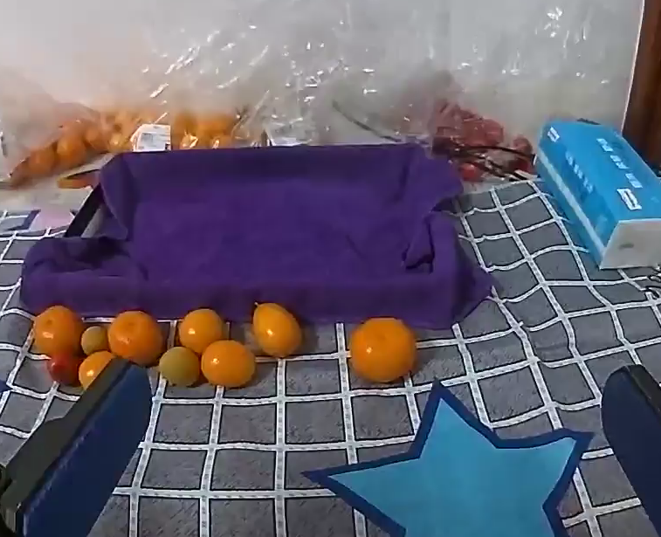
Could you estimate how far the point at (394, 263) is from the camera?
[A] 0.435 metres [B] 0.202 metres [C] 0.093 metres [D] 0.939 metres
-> A
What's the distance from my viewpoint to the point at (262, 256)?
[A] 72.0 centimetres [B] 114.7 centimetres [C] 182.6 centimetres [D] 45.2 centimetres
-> D
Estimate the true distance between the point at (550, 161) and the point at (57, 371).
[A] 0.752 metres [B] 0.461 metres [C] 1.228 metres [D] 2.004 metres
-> B
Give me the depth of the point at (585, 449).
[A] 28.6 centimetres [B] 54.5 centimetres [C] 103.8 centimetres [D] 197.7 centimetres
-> A
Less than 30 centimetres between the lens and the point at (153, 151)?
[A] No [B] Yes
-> A
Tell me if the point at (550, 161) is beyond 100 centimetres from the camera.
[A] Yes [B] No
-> B
